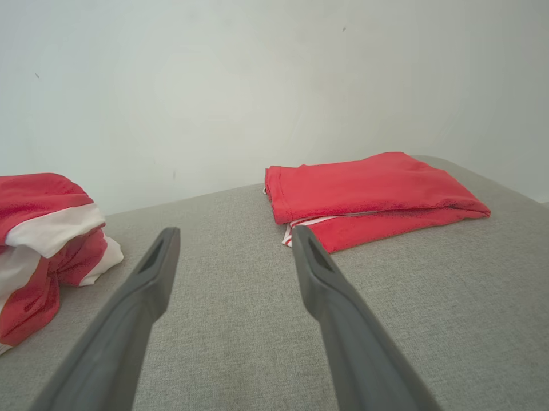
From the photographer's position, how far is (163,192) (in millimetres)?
607

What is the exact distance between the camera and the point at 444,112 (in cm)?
62.2

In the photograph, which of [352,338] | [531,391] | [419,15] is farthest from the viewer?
[419,15]

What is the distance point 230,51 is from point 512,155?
0.664 m

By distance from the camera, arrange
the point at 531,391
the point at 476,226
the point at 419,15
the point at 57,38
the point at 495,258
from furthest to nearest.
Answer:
1. the point at 419,15
2. the point at 57,38
3. the point at 476,226
4. the point at 495,258
5. the point at 531,391

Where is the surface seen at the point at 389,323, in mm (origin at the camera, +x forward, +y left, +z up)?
(200, -82, -85)

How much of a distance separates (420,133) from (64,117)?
0.731 meters

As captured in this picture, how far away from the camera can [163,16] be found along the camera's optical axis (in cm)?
48.7

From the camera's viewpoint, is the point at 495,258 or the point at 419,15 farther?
the point at 419,15

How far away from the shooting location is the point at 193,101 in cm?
54.6

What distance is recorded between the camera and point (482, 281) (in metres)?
0.226

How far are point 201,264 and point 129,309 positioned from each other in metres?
0.214

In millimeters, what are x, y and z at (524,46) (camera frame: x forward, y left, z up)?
(589, -490, 313)

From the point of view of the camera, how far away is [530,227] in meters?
0.280

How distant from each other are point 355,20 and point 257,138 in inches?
10.68

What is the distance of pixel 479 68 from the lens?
23.40 inches

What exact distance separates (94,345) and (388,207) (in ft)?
0.926

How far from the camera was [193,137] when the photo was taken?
57.2 centimetres

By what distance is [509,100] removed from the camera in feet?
2.063

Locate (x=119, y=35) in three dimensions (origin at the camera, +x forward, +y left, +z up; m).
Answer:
(0.486, 0.276, 0.305)

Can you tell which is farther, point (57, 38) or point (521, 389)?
point (57, 38)

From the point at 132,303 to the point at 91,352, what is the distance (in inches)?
0.66

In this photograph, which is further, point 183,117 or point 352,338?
point 183,117
